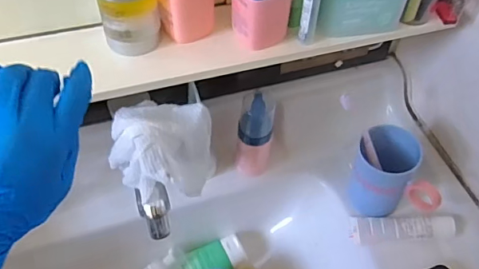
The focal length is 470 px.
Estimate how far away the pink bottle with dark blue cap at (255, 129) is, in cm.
64.1
